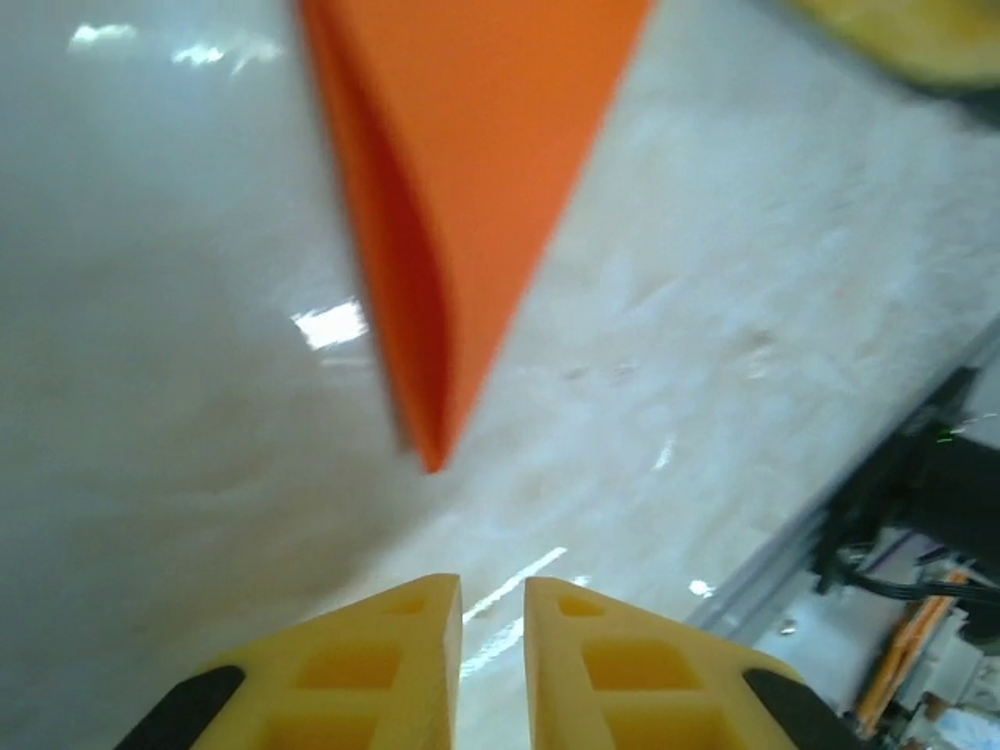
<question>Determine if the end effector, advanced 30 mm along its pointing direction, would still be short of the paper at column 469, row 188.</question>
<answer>no</answer>
